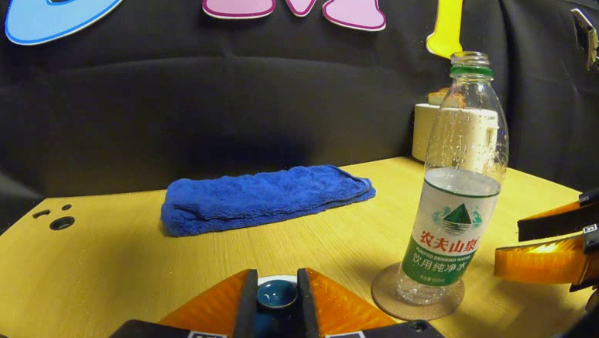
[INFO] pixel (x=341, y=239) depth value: 11.6 inches
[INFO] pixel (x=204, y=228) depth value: 12.0 inches
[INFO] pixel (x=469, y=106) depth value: 4.8 inches
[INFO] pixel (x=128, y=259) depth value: 9.0 inches
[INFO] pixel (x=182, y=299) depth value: 7.3 inches
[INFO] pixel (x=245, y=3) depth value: 11.4 inches
